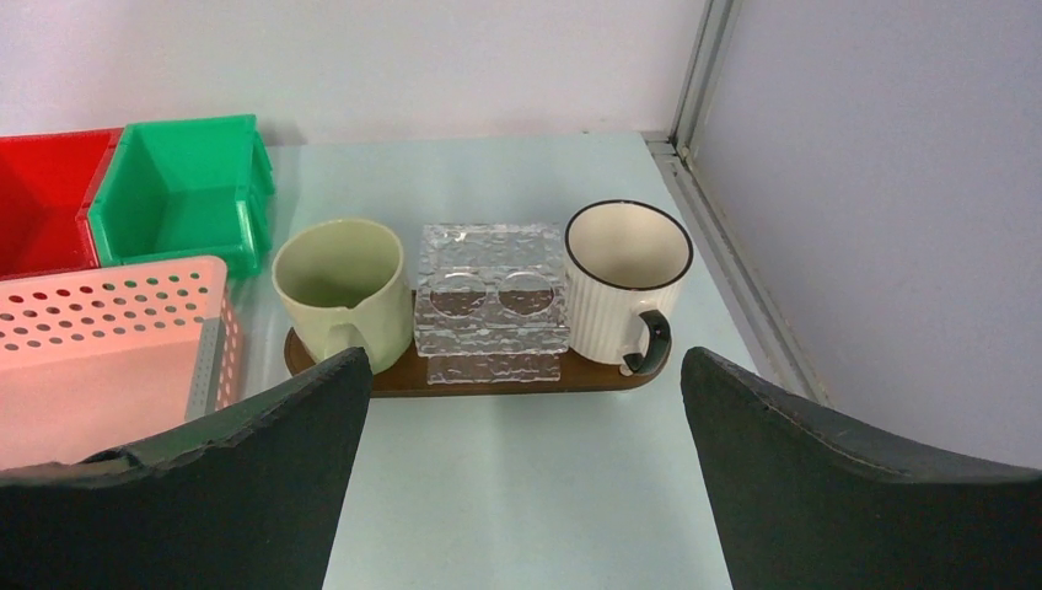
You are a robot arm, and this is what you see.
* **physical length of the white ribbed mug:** 12.1 centimeters
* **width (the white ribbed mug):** 7.7 centimeters
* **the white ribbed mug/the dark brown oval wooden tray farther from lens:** the dark brown oval wooden tray
